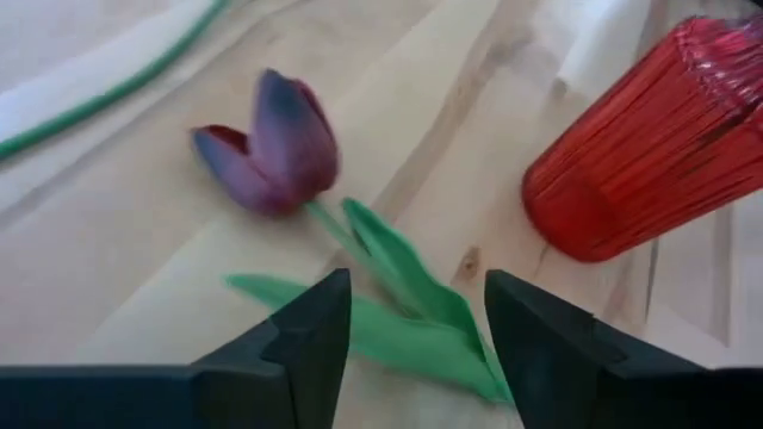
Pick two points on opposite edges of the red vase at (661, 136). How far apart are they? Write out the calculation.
True size ≈ 5.6 cm
Edge pixels: (614, 86), (724, 204)
Size in the image = √((724 - 614)² + (204 - 86)²) = 161 px
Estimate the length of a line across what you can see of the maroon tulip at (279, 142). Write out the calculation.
True size ≈ 4.3 cm
Edge pixels: (224, 186), (322, 110)
Size in the image = √((322 - 224)² + (186 - 110)²) = 124 px
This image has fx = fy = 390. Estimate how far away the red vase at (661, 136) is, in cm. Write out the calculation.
Depth = focal length · true size / size in the image = 390 · 5.6 / 161 = 13.6 cm
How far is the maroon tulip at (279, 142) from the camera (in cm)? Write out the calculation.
Depth = focal length · true size / size in the image = 390 · 4.3 / 124 = 13.5 cm
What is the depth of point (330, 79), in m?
0.19
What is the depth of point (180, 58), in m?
0.17
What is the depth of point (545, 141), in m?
0.21
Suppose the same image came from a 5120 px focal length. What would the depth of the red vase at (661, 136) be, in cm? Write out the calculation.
Depth = focal length · true size / size in the image = 5120 · 5.6 / 161 = 178.1 cm
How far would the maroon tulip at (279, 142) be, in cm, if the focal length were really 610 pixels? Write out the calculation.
Depth = focal length · true size / size in the image = 610 · 4.3 / 124 = 21.2 cm
